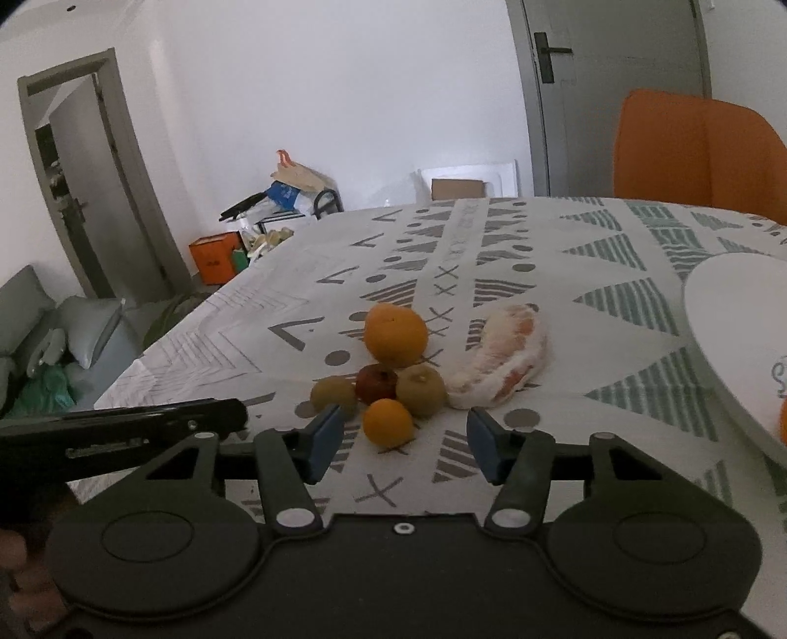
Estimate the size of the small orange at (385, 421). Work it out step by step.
Real size ≈ 2.5 cm
Endpoints: (376, 401), (398, 446)
Size in the image = √((398 - 376)² + (446 - 401)²) = 50 px
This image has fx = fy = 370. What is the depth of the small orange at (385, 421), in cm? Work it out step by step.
Distance from the camera = focal length × real size / size in the image = 370 × 2.5 / 50 = 18.5 cm
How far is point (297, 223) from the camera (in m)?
1.77
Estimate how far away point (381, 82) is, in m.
1.42
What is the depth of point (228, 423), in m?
0.17
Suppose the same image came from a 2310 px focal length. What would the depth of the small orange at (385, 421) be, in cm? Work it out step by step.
Distance from the camera = focal length × real size / size in the image = 2310 × 2.5 / 50 = 115.5 cm
